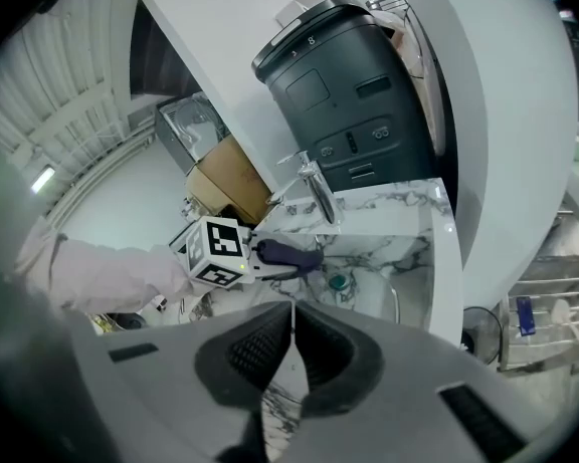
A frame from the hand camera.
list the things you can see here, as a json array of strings ["gripper jaws", "faucet", "marble-patterned sink", "green drain", "dark storage bin", "cardboard box", "cube with black and white markers", "wire rack", "ceiling light"]
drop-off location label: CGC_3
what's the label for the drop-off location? CGC_3
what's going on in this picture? a wide-angle view over black gripper jaws shows a marble-patterned sink with a faucet, a second device with a marker cube reaching in, and a big dark bin behind.
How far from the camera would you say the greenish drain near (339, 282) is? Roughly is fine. About 36 cm.
